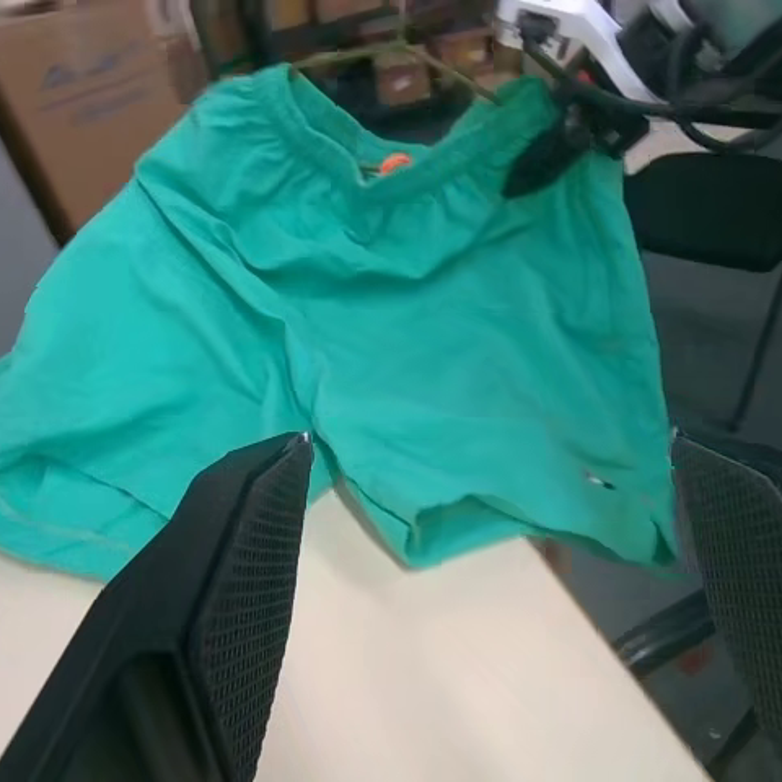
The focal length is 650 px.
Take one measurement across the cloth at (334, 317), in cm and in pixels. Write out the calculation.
Real size ≈ 33.7 cm
Edge pixels: (21, 327), (647, 309)
Size in the image = sqrt((647 - 21)^2 + (327 - 309)^2) = 626 px
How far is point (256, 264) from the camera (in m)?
0.408
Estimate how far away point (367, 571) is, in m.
0.293
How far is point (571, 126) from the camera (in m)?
0.319
